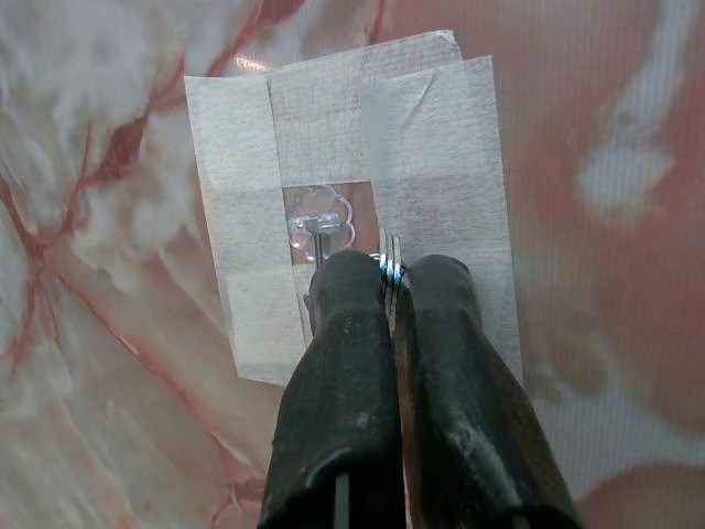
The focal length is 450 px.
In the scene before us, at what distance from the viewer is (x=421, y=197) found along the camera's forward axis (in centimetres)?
12.1

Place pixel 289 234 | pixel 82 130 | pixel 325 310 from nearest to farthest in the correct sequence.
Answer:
pixel 325 310, pixel 289 234, pixel 82 130

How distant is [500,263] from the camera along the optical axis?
0.380 feet

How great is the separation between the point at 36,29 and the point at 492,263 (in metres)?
0.198

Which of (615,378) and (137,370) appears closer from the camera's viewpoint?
(615,378)

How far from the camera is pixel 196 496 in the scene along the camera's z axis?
21.3 centimetres

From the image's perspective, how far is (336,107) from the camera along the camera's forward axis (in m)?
0.125

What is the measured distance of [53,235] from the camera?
0.693ft

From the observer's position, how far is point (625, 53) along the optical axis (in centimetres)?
9.3

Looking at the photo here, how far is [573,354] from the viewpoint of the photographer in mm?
114

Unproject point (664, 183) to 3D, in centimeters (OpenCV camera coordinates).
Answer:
(6.6, -1.7, 9.6)

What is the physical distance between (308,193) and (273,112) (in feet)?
0.087

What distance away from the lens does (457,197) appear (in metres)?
0.116

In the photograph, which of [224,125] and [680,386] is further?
[224,125]

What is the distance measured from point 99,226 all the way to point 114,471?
0.143 meters

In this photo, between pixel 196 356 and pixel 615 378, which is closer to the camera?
pixel 615 378

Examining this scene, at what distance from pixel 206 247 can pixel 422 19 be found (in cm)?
10.5

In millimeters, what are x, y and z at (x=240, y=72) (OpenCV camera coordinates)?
(-36, -59, 138)

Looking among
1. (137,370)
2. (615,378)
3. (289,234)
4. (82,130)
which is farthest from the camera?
(137,370)

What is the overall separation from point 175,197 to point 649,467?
0.169 m

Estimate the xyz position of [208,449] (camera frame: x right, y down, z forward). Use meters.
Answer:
(-0.066, 0.082, 0.198)

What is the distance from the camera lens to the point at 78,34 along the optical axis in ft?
0.548

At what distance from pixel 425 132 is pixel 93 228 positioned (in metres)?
0.157
